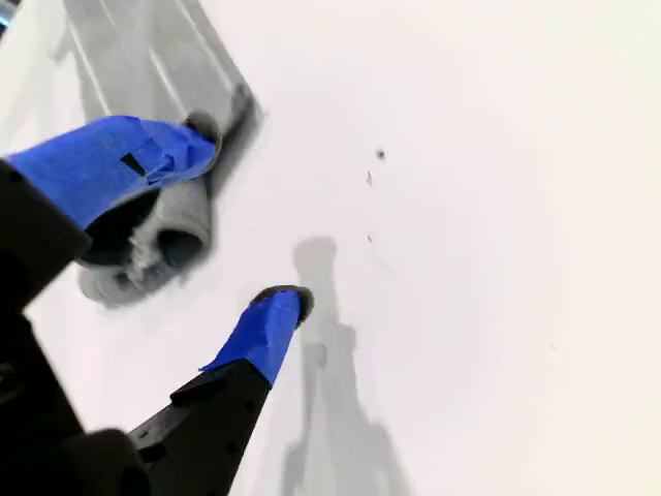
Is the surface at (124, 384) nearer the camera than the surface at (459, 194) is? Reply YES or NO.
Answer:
NO
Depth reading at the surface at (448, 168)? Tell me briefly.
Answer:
Maybe 14.0 centimeters.
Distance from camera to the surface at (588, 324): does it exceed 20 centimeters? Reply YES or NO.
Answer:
NO
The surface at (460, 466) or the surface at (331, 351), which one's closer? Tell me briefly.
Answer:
The surface at (460, 466) is closest.
